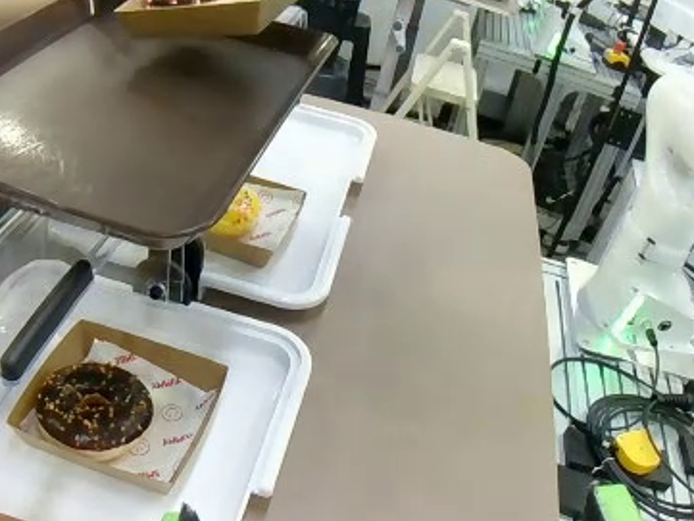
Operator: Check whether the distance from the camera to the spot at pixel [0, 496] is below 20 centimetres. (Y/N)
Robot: N.
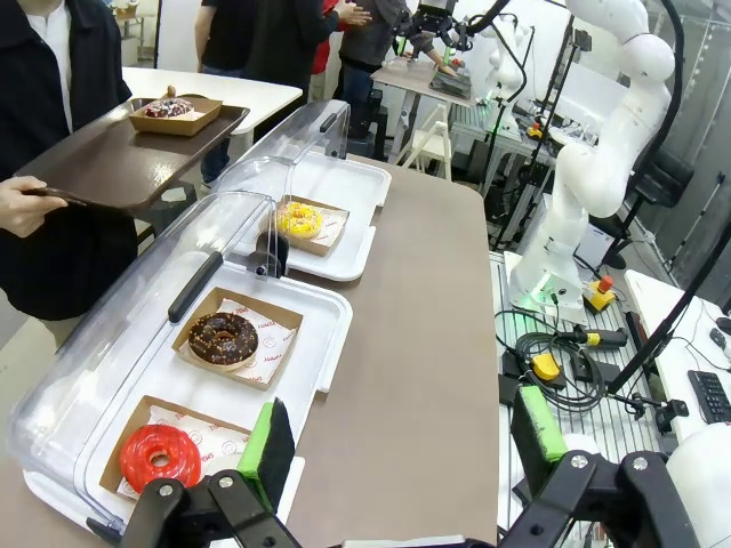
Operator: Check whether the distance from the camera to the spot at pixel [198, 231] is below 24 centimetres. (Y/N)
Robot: N.
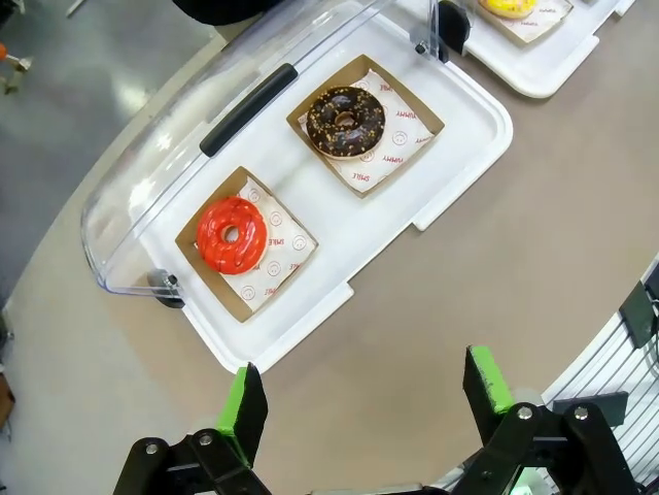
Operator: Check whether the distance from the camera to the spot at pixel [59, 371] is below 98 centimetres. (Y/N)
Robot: N.
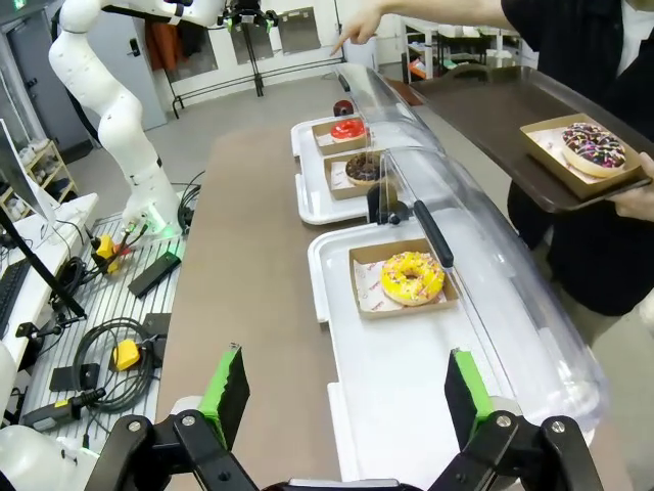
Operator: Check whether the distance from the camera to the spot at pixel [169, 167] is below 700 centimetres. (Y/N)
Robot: Y.
